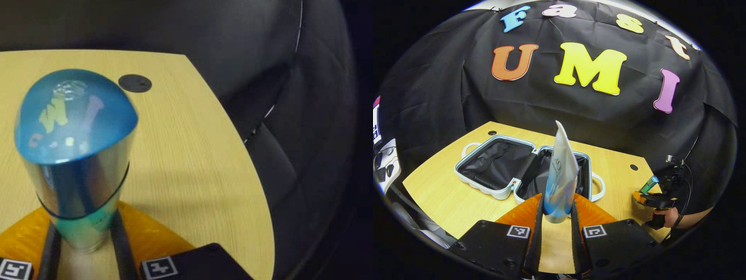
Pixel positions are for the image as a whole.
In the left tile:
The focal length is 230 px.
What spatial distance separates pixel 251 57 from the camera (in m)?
0.624

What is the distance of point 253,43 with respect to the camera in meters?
0.591

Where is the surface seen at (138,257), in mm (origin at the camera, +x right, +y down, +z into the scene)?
(-16, 60, 93)

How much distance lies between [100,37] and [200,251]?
21.48 inches

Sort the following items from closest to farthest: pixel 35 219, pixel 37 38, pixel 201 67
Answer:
pixel 35 219 < pixel 37 38 < pixel 201 67

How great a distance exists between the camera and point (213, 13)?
1.650 ft

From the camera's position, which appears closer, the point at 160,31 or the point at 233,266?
the point at 233,266

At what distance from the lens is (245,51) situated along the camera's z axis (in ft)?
1.984

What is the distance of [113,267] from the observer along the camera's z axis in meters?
0.161

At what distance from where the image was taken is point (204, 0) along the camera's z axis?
0.472 metres

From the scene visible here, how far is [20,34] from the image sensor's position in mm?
403

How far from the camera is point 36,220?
10.1cm

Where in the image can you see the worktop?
(198,163)

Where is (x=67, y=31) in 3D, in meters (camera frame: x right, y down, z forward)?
(-0.258, -0.294, 0.441)

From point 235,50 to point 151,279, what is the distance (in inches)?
24.92

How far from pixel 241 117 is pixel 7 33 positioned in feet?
2.514

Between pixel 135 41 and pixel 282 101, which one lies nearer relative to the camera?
pixel 135 41
